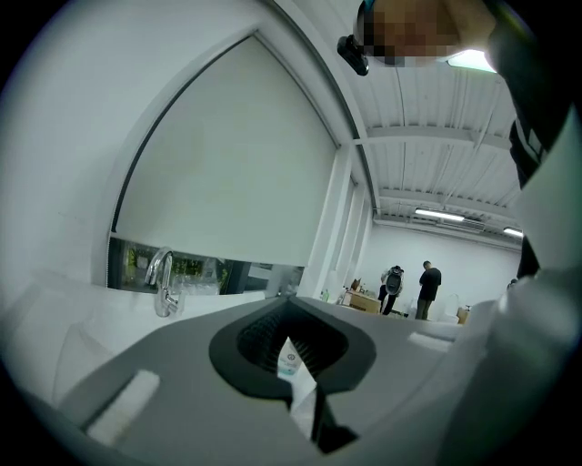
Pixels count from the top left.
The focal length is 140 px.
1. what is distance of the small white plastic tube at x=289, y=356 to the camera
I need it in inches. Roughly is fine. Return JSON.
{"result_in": 14}
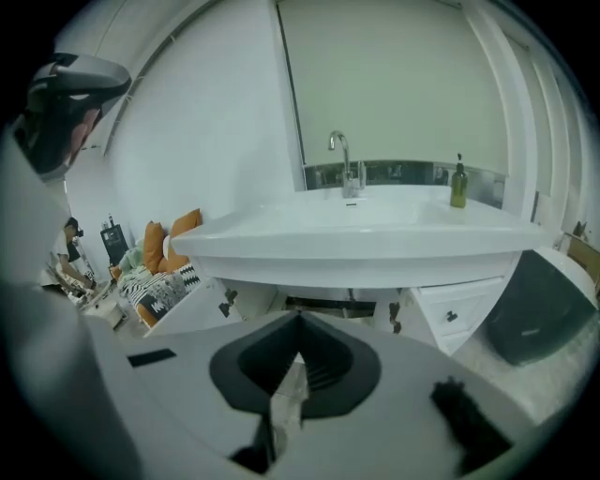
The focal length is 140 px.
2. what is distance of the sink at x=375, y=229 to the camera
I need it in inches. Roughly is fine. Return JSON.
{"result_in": 7}
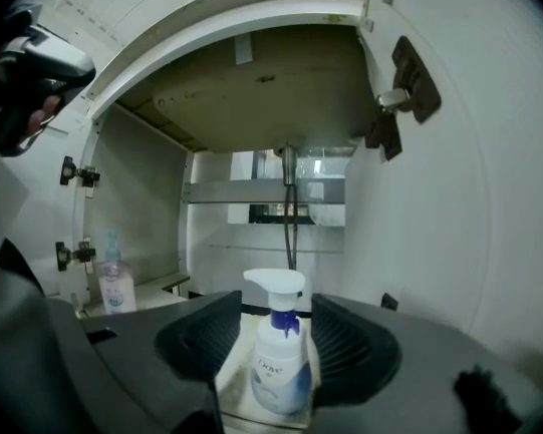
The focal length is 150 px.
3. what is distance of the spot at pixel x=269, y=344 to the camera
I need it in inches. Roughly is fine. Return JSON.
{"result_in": 4}
